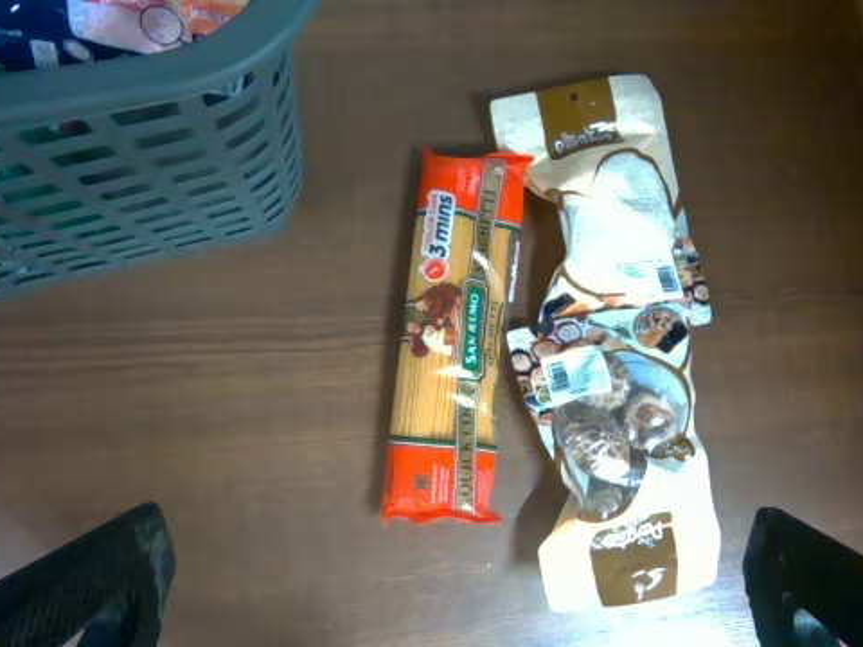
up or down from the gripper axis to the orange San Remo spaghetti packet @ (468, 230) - down
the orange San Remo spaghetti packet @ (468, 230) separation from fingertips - 15.1 inches
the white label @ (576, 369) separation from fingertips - 15.0 inches
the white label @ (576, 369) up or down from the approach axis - down
